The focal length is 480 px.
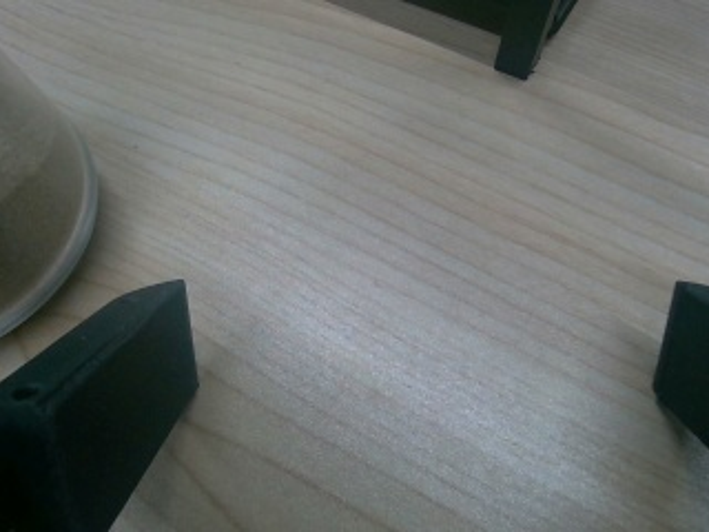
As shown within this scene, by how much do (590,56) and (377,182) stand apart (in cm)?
5.9

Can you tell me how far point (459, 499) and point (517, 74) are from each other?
0.083 meters

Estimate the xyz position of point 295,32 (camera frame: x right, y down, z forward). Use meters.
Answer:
(-0.013, -0.053, 0.109)

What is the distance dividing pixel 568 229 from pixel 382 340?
0.038 m

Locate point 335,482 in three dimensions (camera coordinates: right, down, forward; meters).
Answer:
(-0.002, 0.029, 0.065)

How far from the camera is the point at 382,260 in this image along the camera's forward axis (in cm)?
8.0

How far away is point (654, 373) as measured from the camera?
0.217 ft

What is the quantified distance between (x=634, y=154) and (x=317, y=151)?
0.199 ft

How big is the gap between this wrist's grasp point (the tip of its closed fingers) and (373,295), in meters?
0.036

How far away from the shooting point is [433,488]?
0.064 m

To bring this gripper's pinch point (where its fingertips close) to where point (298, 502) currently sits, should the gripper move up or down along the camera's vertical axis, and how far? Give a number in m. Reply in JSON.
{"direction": "down", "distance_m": 0.025}

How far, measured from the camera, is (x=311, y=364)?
7.3cm

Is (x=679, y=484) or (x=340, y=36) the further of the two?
(x=340, y=36)

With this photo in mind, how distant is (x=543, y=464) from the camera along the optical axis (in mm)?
64

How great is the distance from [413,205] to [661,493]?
0.185ft

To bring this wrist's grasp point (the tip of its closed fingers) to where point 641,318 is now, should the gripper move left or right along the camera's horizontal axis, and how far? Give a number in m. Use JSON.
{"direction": "right", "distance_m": 0.030}

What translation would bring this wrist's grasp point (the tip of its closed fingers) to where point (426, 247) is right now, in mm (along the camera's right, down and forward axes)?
(-3, -10, -31)

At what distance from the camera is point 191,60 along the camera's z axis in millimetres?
105

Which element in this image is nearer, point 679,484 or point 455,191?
point 679,484

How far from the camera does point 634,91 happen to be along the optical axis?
3.83 inches

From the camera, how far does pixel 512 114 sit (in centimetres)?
9.5

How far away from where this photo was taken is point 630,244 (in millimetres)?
80

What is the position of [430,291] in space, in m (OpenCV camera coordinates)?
(0.012, 0.004, 0.077)

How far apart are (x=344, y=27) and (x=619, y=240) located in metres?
0.075
